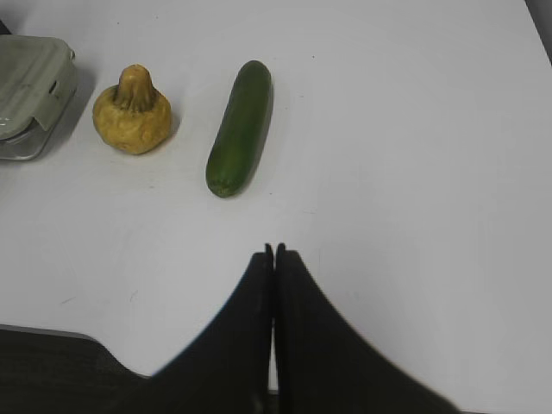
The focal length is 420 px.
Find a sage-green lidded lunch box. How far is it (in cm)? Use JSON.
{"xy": [26, 82], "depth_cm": 40.2}
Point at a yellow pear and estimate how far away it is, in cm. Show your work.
Pixel: (131, 113)
Edge pixels: (100, 135), (161, 94)
Span in the image = √((161 − 100)² + (135 − 94)²) = 73 px
Actual span ≈ 6.8 cm
Depth = focal length × actual span / span in the image = 420 × 6.8 / 73 = 39.1 cm
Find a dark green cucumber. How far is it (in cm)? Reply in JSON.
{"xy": [240, 127], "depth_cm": 39.8}
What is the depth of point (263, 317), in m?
0.085
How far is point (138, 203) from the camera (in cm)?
39.6
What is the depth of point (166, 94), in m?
0.480
